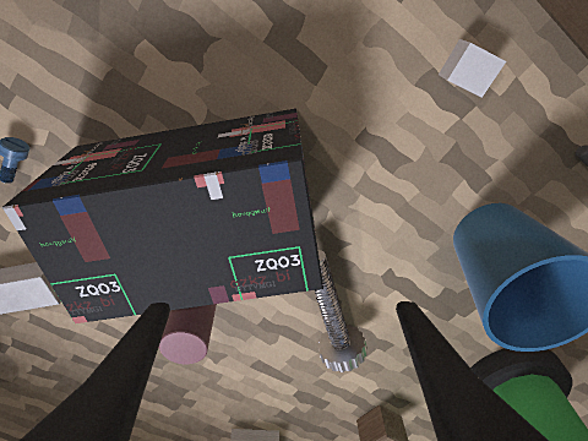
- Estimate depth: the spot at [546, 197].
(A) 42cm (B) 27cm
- B
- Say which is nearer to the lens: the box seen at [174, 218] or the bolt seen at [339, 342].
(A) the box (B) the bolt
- A
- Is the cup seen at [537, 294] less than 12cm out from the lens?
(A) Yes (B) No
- B
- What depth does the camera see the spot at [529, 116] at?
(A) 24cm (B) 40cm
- A
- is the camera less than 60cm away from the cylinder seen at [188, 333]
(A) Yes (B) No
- A
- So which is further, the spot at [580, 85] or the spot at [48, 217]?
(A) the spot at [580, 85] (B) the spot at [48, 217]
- A
